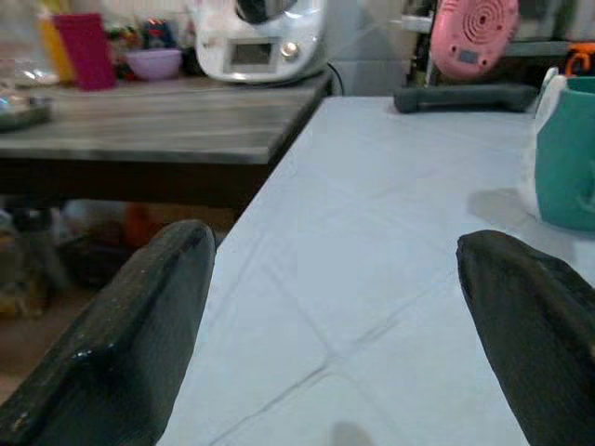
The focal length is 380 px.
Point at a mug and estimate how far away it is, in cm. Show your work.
Position in the image: (568, 162)
Endpoints: (557, 73), (557, 225)
Span in the image = 225 - 73 = 152 px
Actual span ≈ 10.2 cm
Distance = focal length × actual span / span in the image = 380 × 10.2 / 152 = 25.5 cm
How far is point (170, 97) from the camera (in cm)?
75.7
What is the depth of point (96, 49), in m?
0.852
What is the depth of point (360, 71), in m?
1.034
